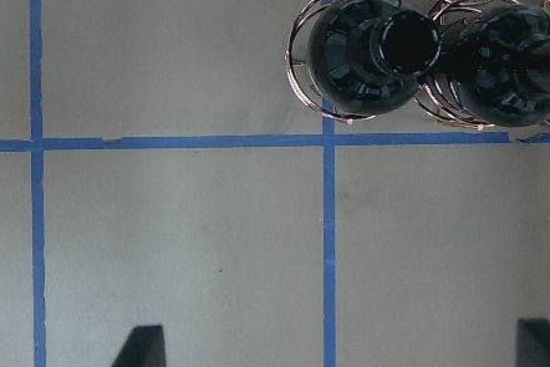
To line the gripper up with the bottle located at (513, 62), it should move 0.105m right and 0.076m up.
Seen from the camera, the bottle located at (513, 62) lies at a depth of 0.308m.
